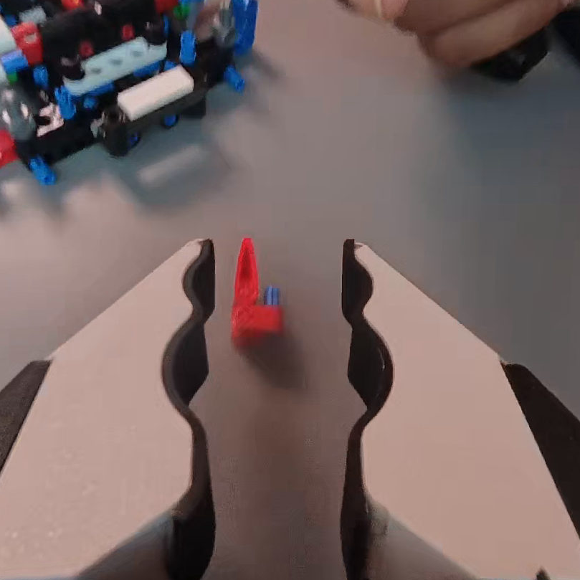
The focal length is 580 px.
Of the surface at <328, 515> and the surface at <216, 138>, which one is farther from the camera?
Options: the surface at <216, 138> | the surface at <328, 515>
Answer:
the surface at <216, 138>
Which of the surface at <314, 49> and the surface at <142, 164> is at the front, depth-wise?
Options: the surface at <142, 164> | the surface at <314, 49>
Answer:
the surface at <142, 164>
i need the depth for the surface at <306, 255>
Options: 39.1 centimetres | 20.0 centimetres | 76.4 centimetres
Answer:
20.0 centimetres
